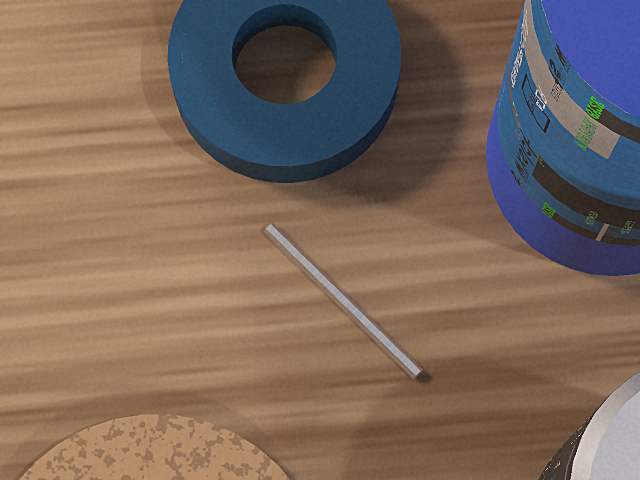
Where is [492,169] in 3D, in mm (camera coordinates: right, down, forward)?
(52, -21, 573)

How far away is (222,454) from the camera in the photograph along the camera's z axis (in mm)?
561

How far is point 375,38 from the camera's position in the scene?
0.576 m

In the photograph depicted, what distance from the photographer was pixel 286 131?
1.866 feet

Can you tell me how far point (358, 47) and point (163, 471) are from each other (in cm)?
14.0

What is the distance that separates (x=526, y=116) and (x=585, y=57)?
74 mm

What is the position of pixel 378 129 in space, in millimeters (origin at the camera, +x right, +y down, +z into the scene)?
(18, -34, 580)

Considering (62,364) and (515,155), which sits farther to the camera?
(62,364)

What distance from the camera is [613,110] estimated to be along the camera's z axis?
437mm

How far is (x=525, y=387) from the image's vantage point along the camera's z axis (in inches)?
22.43

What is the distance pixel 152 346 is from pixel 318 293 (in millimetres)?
53

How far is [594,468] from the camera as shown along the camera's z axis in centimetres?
45.4

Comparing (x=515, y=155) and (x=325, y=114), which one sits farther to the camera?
(x=325, y=114)

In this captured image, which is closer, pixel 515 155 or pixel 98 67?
pixel 515 155

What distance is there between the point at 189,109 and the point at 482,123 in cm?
9.2

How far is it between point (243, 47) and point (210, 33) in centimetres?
2.1

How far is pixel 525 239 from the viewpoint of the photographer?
579 mm

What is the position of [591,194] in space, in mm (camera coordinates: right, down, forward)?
(72, -12, 501)

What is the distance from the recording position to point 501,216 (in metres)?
0.582

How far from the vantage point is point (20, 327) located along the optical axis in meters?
0.574

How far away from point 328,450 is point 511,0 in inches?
6.05
